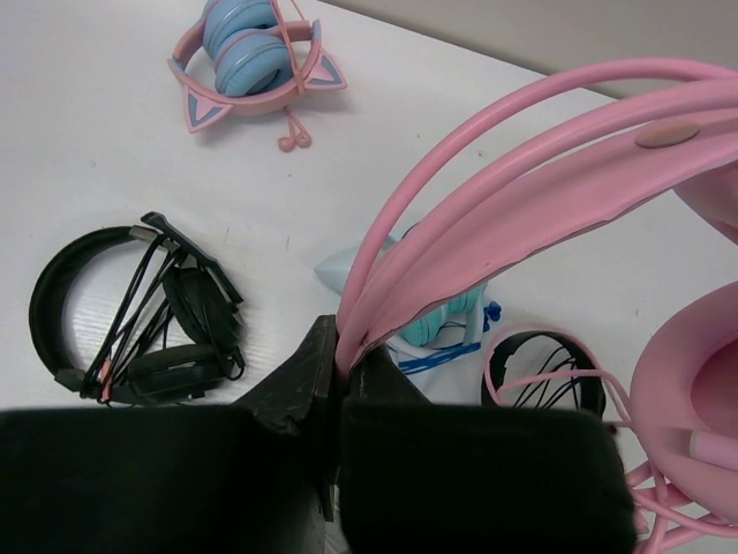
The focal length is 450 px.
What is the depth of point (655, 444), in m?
0.183
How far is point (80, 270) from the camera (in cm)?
43.5
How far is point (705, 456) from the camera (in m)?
0.166
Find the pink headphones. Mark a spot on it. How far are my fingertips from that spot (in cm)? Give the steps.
Where the fingertips would meet: pixel (350, 331), depth ~ 14.9 cm
Pink headphones: pixel (247, 37), depth ~ 44.9 cm
Ahead = object depth - fingertip depth = 44.9 - 14.9 = 30.0 cm
Right of the fingertips ~ -11.6 cm
Down from the fingertips ~ -26.0 cm
Distance = sqrt(ahead**2 + right**2 + down**2) = sqrt(30.0**2 + (-11.6)**2 + (-26.0)**2) = 41.4 cm
